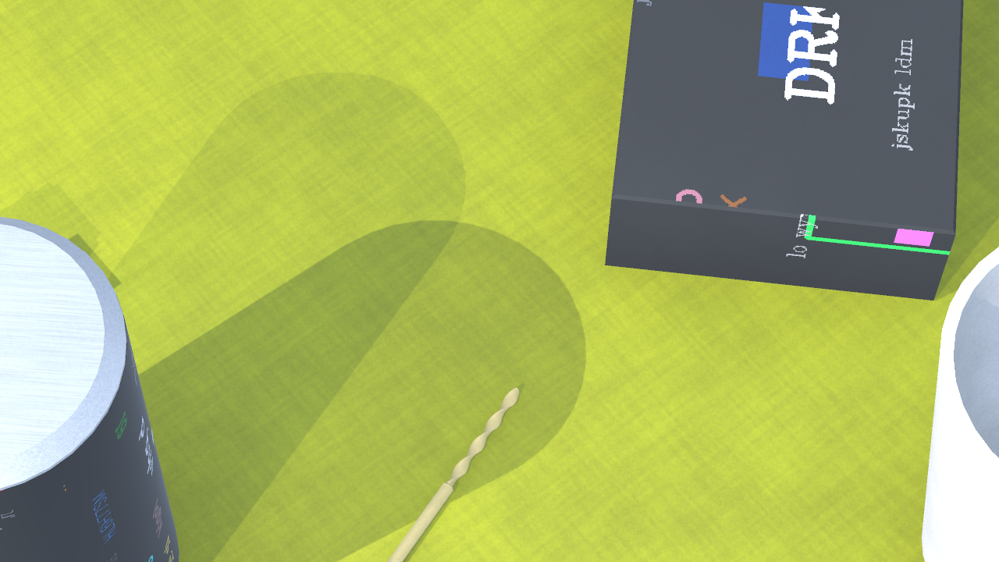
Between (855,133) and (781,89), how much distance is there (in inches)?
0.90

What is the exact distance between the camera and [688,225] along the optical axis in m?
0.66

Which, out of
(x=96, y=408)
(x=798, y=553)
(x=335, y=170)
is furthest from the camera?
(x=335, y=170)

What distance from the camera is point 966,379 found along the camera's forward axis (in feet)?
1.97

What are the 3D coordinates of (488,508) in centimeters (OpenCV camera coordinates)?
(-0.3, 5.8, 64.4)

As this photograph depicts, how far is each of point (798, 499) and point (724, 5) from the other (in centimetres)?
13.4

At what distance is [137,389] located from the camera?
1.807 feet

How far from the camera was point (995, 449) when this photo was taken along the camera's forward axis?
644 mm

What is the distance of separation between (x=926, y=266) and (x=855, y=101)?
1.85 inches

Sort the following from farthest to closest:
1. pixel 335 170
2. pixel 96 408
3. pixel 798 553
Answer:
pixel 335 170 → pixel 798 553 → pixel 96 408

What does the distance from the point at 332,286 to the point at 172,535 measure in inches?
3.59

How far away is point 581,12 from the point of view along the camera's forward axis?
2.360 feet

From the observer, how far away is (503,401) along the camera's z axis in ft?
2.15

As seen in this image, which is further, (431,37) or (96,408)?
(431,37)

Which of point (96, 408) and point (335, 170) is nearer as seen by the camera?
point (96, 408)

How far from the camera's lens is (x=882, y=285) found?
67.0 centimetres

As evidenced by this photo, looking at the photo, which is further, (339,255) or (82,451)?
(339,255)

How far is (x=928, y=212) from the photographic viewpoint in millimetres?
646

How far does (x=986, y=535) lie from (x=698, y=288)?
129 mm

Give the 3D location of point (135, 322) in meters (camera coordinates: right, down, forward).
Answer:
(-0.096, 0.011, 0.668)

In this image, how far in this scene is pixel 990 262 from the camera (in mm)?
568

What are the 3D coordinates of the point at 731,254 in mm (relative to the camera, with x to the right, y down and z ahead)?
(61, -7, 665)

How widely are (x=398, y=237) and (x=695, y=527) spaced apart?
4.48 inches
